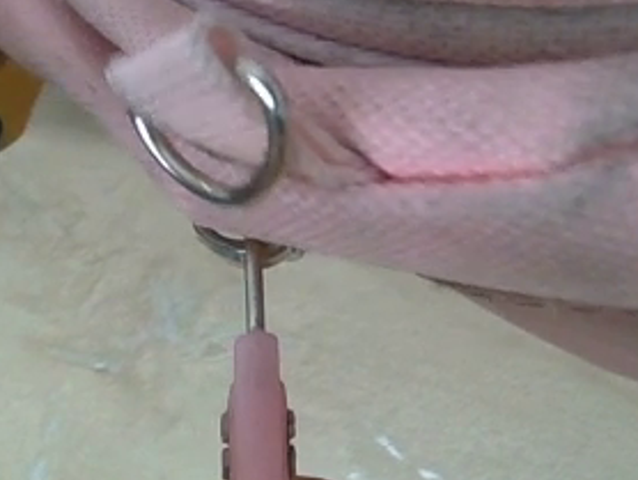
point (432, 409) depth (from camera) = 180 millimetres
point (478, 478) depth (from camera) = 175 millimetres
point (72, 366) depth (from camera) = 223 millimetres
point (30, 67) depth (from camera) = 103 millimetres
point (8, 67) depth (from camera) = 105 millimetres
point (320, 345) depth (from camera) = 191 millimetres
